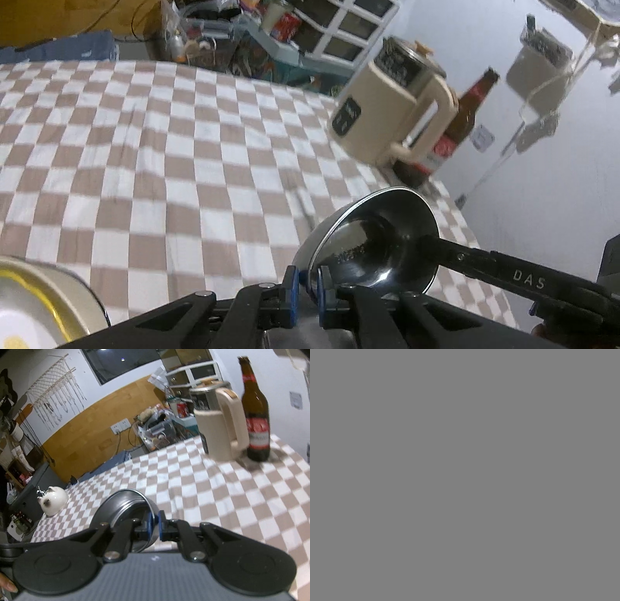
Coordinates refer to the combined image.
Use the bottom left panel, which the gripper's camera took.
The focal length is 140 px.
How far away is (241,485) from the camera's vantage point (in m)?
0.296

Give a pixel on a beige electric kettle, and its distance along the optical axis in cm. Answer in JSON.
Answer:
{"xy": [221, 426], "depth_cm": 31.3}

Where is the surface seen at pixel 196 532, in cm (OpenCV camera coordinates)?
(2.6, 3.2, 8.4)

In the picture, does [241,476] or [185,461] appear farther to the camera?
[185,461]

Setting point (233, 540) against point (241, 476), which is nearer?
point (233, 540)

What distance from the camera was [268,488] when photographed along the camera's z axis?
251 mm

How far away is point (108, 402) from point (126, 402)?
15.4cm

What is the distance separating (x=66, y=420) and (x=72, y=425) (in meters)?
0.082

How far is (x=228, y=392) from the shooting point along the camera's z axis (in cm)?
22.9

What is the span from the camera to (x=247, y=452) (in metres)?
0.349

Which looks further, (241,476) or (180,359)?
(180,359)

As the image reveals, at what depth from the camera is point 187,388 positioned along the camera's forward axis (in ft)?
2.076

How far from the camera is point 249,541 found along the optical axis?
6.1cm

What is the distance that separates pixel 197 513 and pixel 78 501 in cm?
51.3

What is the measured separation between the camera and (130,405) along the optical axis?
1.098m

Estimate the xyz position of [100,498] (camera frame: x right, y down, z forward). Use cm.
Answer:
(-20.4, 6.7, 51.3)

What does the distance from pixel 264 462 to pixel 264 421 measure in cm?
11.6

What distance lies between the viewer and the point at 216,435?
0.339 m
